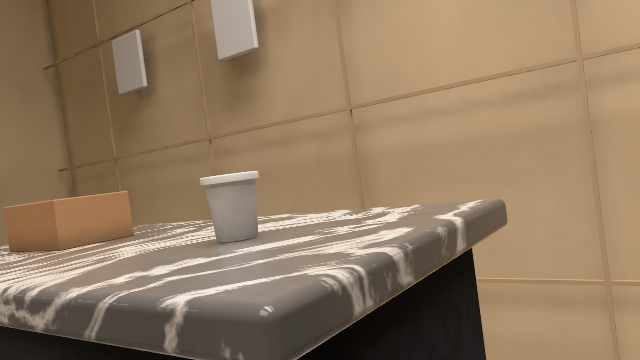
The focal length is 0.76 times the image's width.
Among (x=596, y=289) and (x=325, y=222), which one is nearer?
(x=325, y=222)

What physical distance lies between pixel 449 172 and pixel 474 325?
2.449ft

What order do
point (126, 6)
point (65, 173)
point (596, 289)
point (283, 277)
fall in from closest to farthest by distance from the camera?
1. point (283, 277)
2. point (596, 289)
3. point (126, 6)
4. point (65, 173)

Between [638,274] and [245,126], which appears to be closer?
[638,274]

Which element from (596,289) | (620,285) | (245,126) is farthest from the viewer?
(245,126)

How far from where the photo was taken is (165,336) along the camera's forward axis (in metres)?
0.319

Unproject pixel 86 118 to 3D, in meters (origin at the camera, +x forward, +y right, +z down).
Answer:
(2.333, -1.113, -0.293)

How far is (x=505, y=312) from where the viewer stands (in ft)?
4.212

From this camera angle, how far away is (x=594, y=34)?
1.112 m

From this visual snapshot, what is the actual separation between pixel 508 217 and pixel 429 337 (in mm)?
825

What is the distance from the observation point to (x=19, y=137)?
2.280 metres

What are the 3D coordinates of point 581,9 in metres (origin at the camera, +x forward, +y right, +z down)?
(1.122, 0.599, -0.391)

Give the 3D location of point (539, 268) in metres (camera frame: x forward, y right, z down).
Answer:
(1.226, 0.550, 0.222)

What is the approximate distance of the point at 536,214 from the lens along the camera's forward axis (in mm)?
1218

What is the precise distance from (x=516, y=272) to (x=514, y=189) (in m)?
0.215

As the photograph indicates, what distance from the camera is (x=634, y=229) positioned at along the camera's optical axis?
1.102 meters

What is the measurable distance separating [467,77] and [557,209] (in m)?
0.402

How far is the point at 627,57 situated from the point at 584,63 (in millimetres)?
84

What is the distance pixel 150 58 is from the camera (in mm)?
2020

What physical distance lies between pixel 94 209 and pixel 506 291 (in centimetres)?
100.8

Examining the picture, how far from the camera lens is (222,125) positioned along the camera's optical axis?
5.960 ft

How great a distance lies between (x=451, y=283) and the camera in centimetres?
58.6

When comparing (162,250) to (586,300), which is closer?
(162,250)
